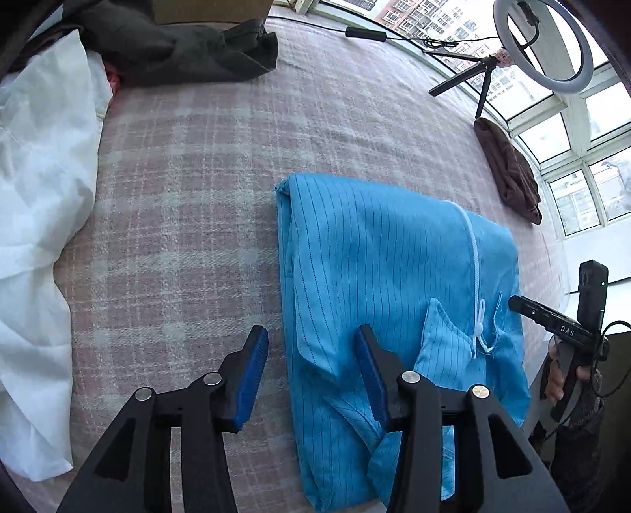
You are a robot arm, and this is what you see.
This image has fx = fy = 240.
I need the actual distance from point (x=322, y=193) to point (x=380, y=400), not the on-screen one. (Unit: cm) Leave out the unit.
10.0
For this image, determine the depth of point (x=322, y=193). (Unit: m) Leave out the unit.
0.123
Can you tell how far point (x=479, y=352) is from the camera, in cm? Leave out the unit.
16.5
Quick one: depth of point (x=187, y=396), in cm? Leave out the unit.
6.3
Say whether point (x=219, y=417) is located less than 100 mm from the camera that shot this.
Yes
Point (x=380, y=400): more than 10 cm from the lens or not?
No
